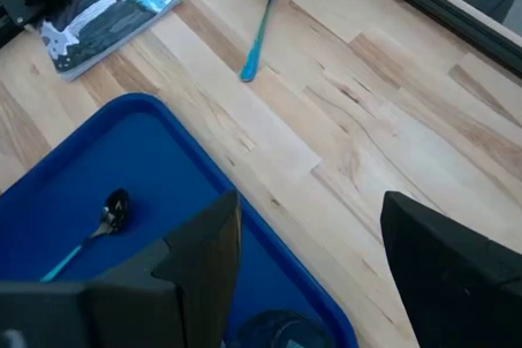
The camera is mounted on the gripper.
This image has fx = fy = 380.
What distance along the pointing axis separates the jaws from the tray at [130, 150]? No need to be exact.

approx. 0.37 m

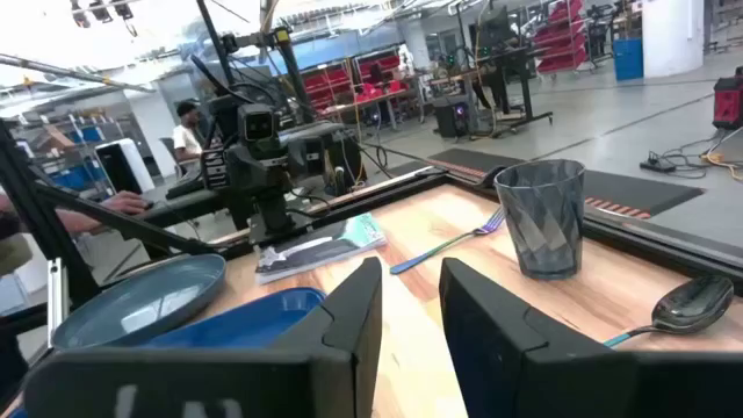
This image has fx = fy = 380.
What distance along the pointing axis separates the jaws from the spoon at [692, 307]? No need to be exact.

approx. 0.16 m

